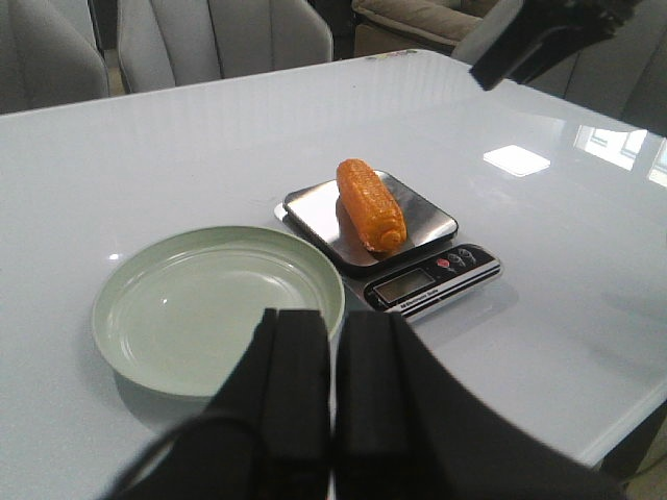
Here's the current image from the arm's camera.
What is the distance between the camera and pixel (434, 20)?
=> About 1.745 m
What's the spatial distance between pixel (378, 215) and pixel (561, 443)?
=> About 0.216 m
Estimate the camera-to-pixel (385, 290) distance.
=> About 0.442 m
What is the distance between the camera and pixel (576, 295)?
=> About 0.488 m
